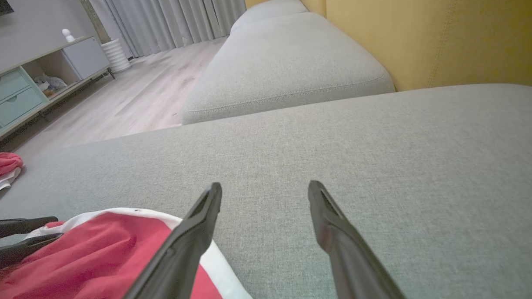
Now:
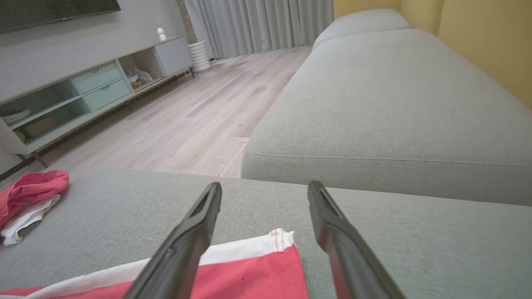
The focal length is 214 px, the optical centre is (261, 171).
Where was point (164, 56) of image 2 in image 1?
[76, 58]
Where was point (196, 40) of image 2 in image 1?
[109, 38]
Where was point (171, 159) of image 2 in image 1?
hidden
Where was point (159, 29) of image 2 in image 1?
[64, 30]
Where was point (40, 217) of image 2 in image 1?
[8, 184]
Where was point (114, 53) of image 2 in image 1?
[16, 60]
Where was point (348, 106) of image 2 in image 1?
[255, 67]
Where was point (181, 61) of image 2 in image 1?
[97, 61]
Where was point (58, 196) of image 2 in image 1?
[18, 169]
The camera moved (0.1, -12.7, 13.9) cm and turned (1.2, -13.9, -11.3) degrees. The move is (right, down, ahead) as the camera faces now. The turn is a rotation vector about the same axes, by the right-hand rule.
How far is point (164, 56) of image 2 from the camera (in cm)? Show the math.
Match in image 1: (76, 58)
Lens distortion: too large to triangulate
Depth ~ 237.6 cm
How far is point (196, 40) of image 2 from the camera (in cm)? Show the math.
Match in image 1: (109, 38)
Lens distortion: too large to triangulate
Depth ~ 297.2 cm
